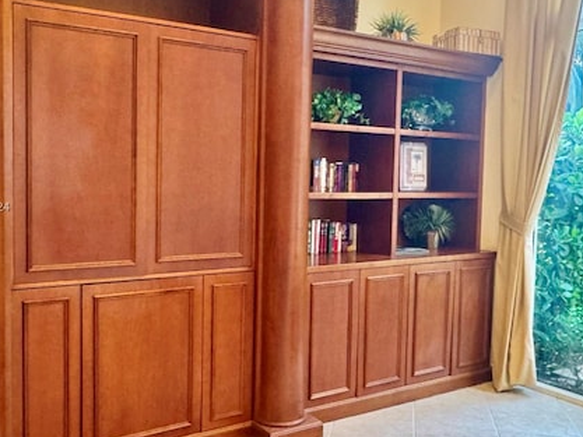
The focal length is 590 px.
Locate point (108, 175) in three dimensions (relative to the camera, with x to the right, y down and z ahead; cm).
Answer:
(-80, -19, 258)

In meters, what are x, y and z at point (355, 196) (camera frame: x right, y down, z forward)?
(0.38, -0.13, 3.49)

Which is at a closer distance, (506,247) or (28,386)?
(28,386)

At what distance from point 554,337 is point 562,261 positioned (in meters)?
0.50

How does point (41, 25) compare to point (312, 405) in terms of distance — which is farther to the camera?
point (312, 405)

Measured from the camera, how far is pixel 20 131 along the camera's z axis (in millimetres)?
2366

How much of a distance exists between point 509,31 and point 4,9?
9.95 ft

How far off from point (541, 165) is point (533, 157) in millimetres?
80

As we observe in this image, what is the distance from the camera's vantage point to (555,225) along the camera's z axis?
3881mm

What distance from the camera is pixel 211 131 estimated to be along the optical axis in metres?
2.84

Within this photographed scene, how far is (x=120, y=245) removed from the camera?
2.63 m

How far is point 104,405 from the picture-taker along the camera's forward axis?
2.64 metres

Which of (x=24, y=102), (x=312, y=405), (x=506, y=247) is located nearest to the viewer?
(x=24, y=102)

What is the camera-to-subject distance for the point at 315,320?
3251 mm

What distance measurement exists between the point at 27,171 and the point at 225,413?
5.00 ft

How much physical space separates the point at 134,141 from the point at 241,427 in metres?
1.55

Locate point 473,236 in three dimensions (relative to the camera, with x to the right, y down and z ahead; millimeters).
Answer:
(1253, 124, 4130)

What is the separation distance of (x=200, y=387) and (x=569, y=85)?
272 cm

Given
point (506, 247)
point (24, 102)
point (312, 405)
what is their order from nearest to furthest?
point (24, 102) → point (312, 405) → point (506, 247)

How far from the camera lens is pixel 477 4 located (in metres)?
4.15

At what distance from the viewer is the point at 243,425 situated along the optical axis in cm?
307

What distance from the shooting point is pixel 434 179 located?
434 cm

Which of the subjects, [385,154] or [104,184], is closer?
[104,184]
